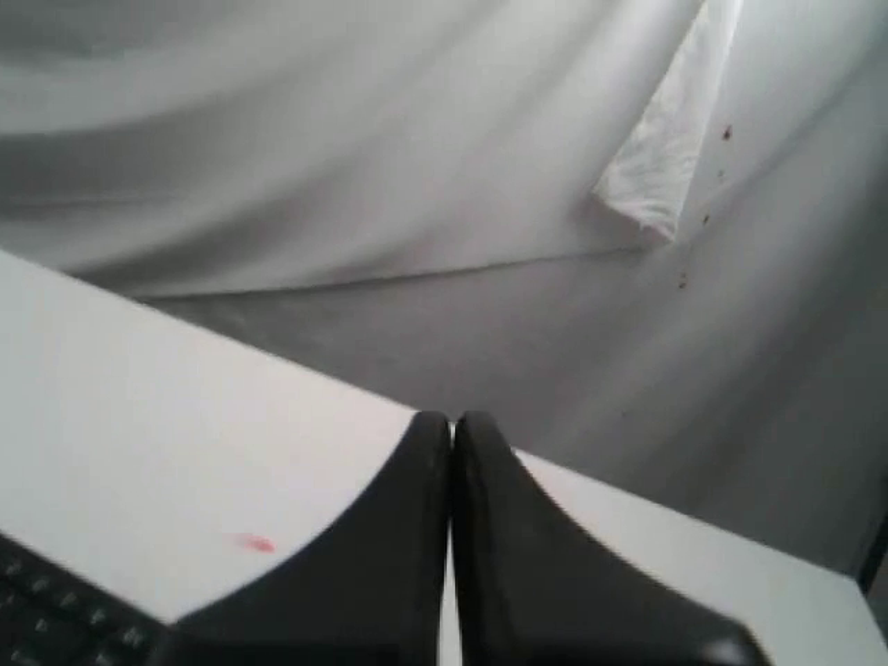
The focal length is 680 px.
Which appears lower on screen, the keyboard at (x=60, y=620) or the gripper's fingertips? the keyboard at (x=60, y=620)
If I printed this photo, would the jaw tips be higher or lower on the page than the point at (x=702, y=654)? higher
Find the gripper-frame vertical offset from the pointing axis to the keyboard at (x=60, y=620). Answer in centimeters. down 18.2 centimeters
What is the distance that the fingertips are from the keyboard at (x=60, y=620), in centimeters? 30.0 centimeters
